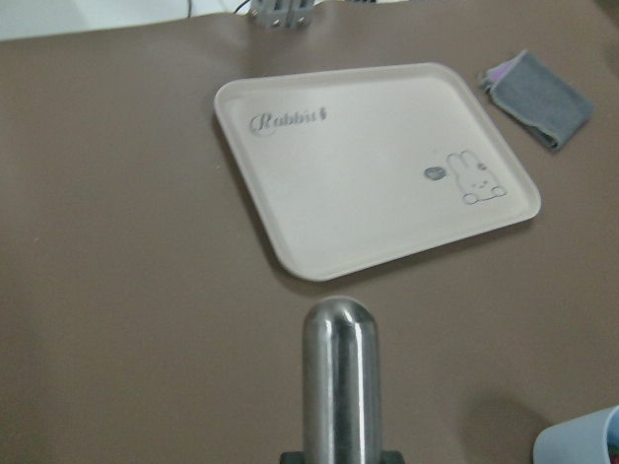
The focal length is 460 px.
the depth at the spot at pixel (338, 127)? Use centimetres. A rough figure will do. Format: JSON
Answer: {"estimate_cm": 47}
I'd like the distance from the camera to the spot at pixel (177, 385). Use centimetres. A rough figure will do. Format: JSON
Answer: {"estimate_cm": 32}
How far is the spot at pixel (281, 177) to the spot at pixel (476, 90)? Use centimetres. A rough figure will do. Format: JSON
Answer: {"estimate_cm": 30}
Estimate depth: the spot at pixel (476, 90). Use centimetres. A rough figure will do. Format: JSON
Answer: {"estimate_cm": 57}
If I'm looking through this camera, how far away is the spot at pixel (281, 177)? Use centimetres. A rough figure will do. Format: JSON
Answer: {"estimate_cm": 42}
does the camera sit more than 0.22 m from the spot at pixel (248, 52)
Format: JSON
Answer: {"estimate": true}
